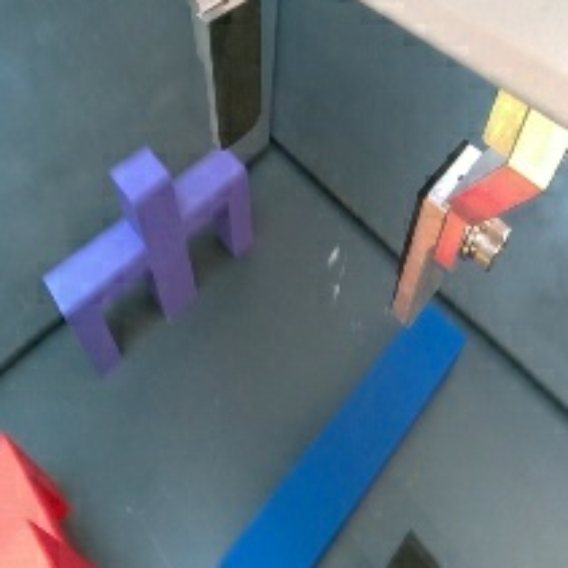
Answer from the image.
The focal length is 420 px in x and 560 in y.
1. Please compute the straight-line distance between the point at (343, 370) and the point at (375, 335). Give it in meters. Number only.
0.037
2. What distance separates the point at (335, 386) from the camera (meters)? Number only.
0.322
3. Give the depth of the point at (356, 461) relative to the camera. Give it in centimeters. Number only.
25.9
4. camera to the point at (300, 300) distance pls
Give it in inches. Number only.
14.1
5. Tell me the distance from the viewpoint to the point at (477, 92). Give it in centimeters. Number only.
31.1
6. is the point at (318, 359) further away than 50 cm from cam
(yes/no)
no
